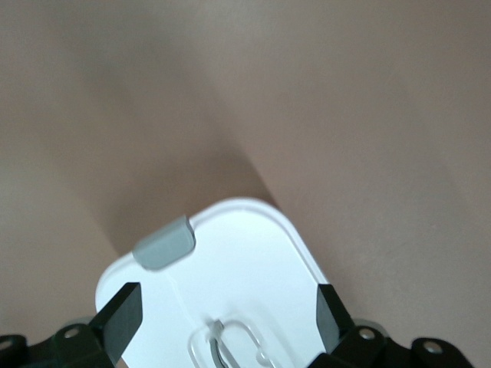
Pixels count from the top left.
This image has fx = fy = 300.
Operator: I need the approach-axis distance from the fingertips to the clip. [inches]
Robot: Approx. 4.8 inches
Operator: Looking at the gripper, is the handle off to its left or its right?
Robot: Left
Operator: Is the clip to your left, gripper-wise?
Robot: Yes
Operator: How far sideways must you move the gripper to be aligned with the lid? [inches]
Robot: Right: 0.6 inches
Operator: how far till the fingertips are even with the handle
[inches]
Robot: Approx. 5.0 inches
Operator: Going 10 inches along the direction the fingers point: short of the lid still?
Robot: No
